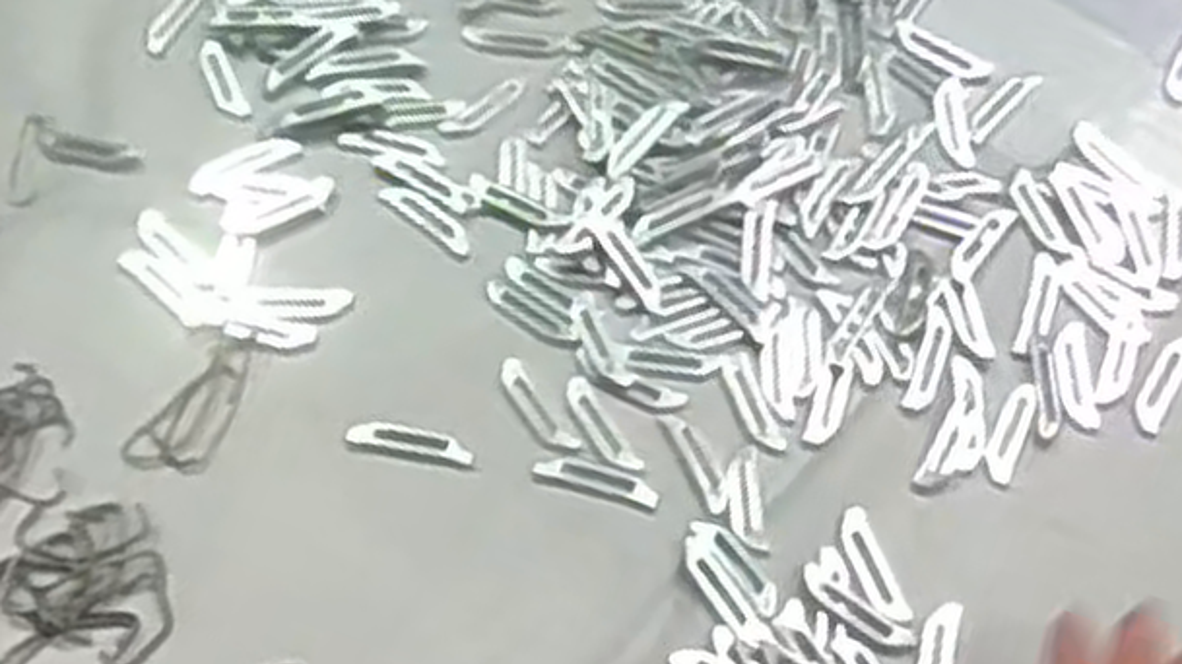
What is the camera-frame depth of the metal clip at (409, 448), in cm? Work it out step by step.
Edge pixels: (346, 431), (473, 455)
True size across the line of sight ≈ 4.3 cm
Apparent size = √((473 - 346)² + (455 - 431)²) = 129 px
Focal length ≈ 1520 px
Depth = focal length × true size / apparent size = 1520 × 4.3 / 129 = 50.7 cm
